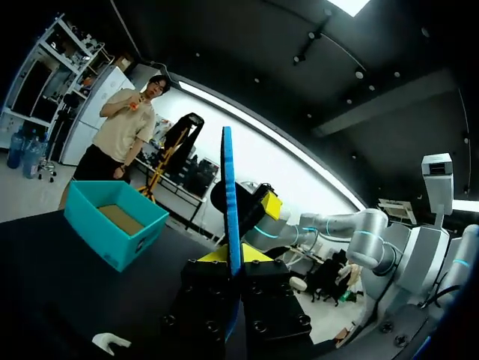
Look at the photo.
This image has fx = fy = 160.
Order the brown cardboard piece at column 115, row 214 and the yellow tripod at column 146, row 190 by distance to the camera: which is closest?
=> the brown cardboard piece
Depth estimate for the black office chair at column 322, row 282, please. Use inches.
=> 98.1 inches
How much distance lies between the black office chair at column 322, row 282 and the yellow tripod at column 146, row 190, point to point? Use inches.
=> 150.9 inches
